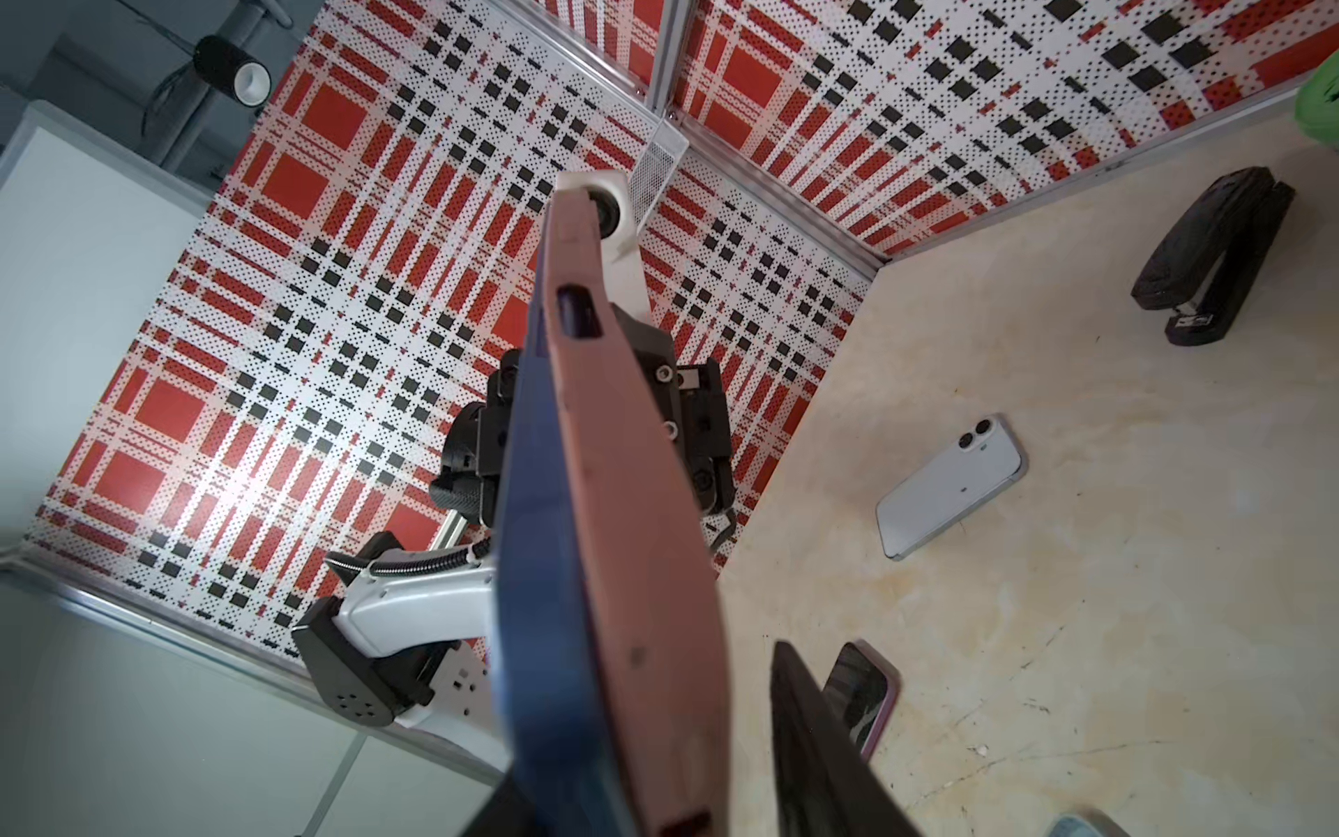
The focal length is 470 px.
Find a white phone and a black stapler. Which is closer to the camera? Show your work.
White phone: at (983, 463), depth ≈ 40.2 cm
Black stapler: at (1224, 231), depth ≈ 28.8 cm
Compare the depths: 28.8 < 40.2
Closer: black stapler
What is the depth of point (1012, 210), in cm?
57.9
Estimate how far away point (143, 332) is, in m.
0.68
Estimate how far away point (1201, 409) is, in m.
0.28
